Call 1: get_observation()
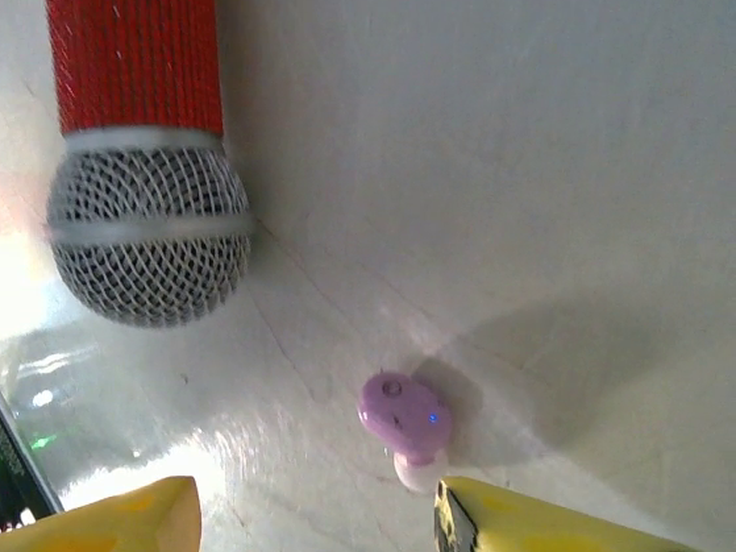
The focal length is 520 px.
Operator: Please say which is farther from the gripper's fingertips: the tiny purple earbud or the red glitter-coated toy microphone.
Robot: the red glitter-coated toy microphone
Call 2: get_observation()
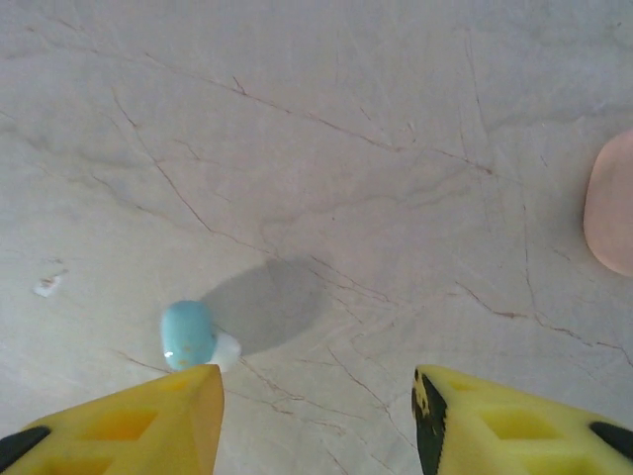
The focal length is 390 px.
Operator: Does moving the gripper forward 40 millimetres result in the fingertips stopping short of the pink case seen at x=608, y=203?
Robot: yes
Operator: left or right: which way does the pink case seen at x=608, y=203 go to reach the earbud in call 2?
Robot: left
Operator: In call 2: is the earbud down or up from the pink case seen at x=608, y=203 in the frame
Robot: down
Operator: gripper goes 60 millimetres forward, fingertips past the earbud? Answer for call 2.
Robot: yes
